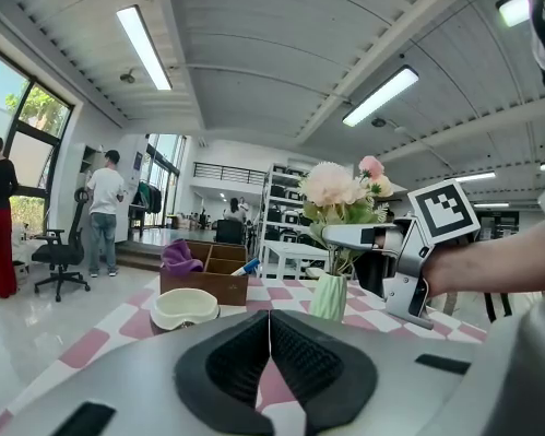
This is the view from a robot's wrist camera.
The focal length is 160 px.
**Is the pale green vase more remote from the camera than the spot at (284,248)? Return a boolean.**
False

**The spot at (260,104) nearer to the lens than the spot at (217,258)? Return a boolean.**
False

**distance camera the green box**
Can't see any green box.

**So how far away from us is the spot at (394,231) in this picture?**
0.17 meters.

